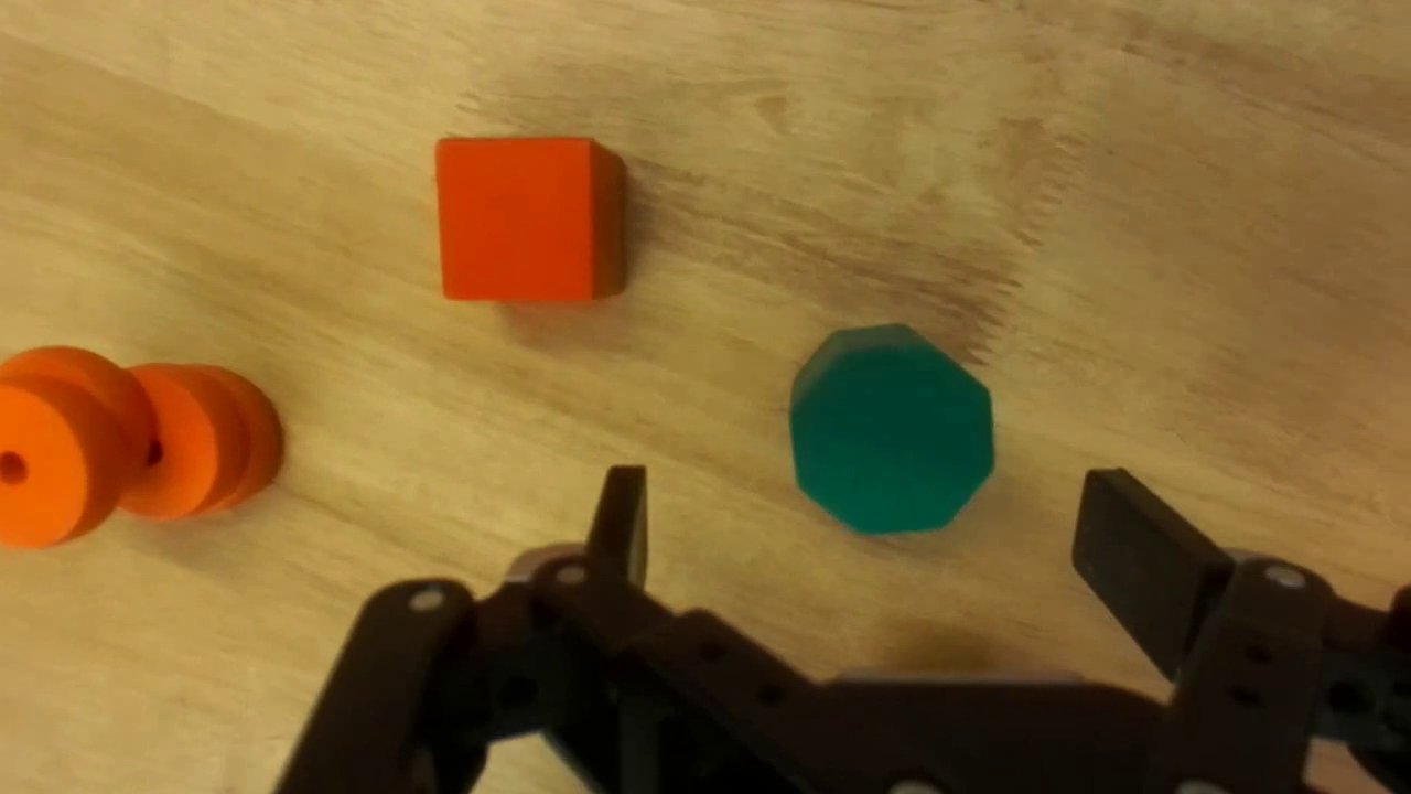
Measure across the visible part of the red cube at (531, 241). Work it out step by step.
Actual size: about 3.2 cm
Opposite edges: (531, 138), (531, 301)
Apparent size = 301 - 138 = 163 px
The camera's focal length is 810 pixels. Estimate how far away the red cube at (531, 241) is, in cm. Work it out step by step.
Depth = focal length * actual size / apparent size = 810 * 3.2 / 163 = 15.9 cm
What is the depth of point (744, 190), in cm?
18.4
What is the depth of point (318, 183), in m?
0.194
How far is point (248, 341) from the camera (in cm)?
20.3
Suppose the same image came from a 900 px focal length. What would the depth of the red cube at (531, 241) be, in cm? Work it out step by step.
Depth = focal length * actual size / apparent size = 900 * 3.2 / 163 = 17.7 cm
